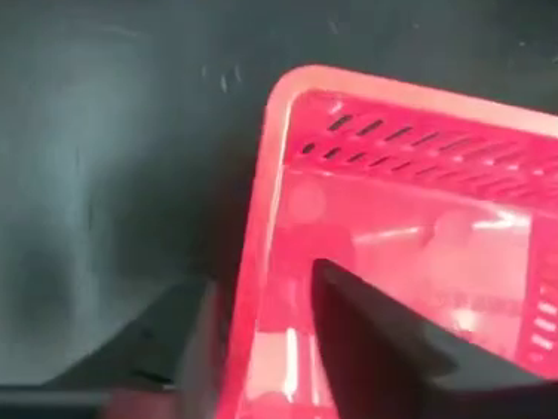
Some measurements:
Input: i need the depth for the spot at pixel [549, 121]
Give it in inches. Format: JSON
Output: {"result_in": 3.8}
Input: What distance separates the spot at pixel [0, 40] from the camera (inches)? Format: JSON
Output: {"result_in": 5.2}
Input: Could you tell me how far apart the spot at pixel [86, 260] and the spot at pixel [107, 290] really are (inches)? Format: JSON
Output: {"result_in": 0.4}
